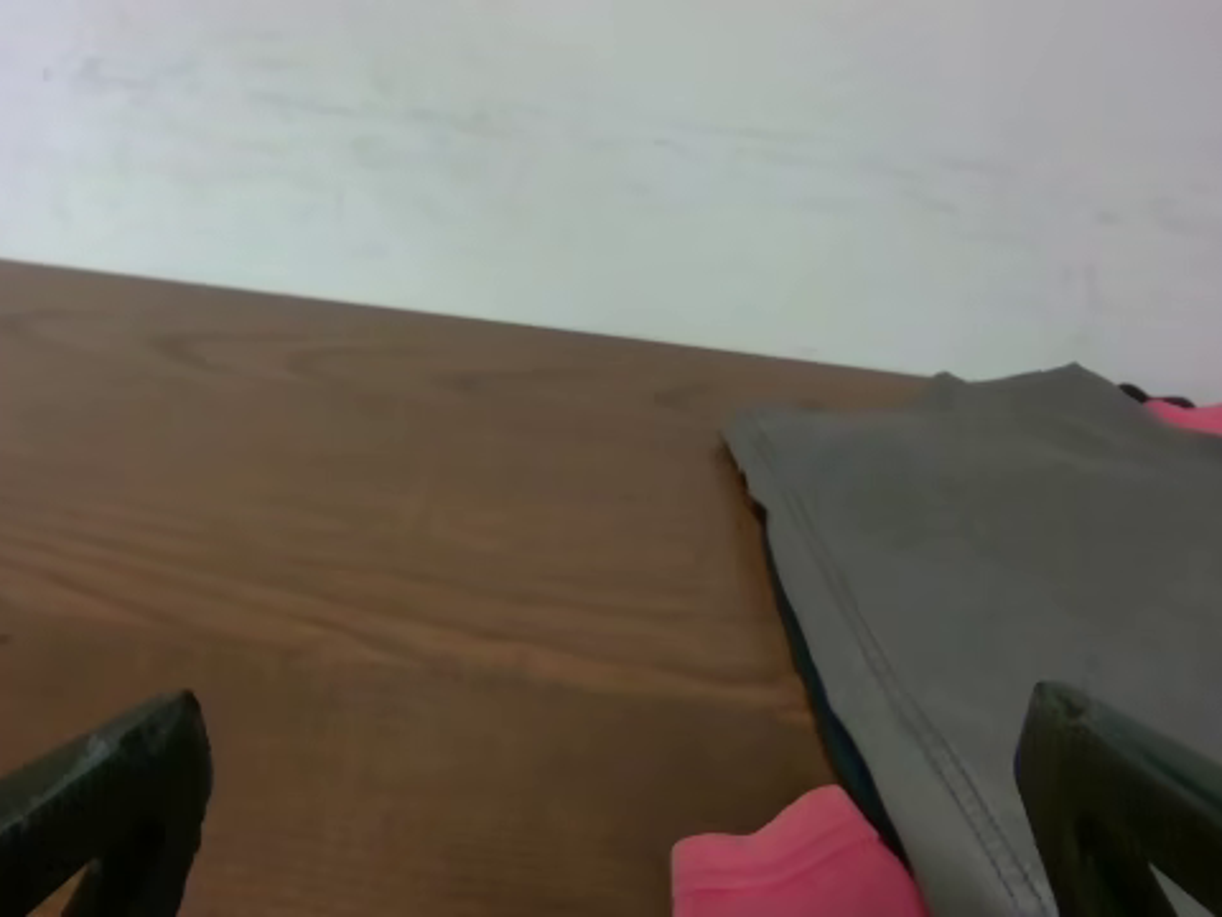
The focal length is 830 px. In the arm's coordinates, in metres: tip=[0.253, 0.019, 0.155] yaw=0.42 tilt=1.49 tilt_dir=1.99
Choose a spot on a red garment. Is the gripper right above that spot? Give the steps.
Red garment: pixel (793, 867)
Where the gripper would land: below the picture
Error right in the picture ≈ 0.064 m
Error up in the picture ≈ 0.087 m
Picture right, in the arm's axes = (cos(yaw), sin(yaw)) = (cos(0.42), sin(0.42)) = (0.913, 0.408)
Picture up, in the arm's axes = (-sin(yaw), cos(yaw)) = (-0.408, 0.913)
Move = error right · picture right + error up · picture up = 0.064 · (0.913, 0.408) + 0.087 · (-0.408, 0.913) = (0.023, 0.106) m
Target = tip + move = (0.253, 0.019) + (0.023, 0.106) = (0.276, 0.125) m
Distance to move = √(0.023² + 0.106²) = 0.108 m
Lined up (within 0.02 m)? 0.108 ≥ 0.02, so no
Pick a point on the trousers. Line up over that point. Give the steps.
Trousers: pixel (1022, 561)
Where the gripper would land: below the picture
Error right in the picture ≈ 0.190 m
Error up in the picture ≈ 0.229 m
Picture right, in the arm's axes = (cos(yaw), sin(yaw)) = (cos(0.42), sin(0.42)) = (0.913, 0.408)
Picture up, in the arm's axes = (-sin(yaw), cos(yaw)) = (-0.408, 0.913)
Move = error right · picture right + error up · picture up = 0.190 · (0.913, 0.408) + 0.229 · (-0.408, 0.913) = (0.080, 0.287) m
Target = tip + move = (0.253, 0.019) + (0.080, 0.287) = (0.333, 0.306) m
Distance to move = √(0.080² + 0.287²) = 0.298 m
Lined up to begin with (within 0.02 m)? 0.298 ≥ 0.02, so no
